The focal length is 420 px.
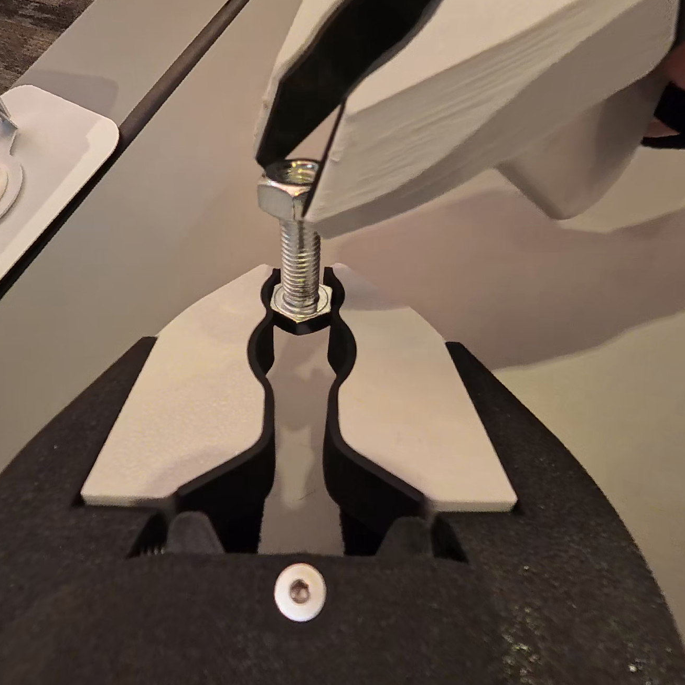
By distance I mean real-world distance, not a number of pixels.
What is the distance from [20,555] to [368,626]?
0.046 meters

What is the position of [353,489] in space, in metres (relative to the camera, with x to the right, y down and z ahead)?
(0.001, 0.024, 0.075)

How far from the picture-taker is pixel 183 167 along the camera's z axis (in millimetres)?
301

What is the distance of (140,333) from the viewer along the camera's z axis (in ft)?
0.869

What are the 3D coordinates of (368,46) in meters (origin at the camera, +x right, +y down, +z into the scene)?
(0.005, -0.062, 0.082)

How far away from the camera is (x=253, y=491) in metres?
0.075

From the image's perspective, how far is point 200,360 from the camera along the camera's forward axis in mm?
87

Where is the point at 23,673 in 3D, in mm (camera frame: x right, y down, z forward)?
(-33, 33, 44)

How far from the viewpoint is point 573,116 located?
61 mm

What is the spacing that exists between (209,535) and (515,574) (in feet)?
0.134

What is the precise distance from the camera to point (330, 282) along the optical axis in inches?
4.64

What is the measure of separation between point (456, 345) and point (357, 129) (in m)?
0.053

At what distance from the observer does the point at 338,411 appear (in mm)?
80

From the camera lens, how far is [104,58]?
353mm

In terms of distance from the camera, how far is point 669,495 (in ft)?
0.696
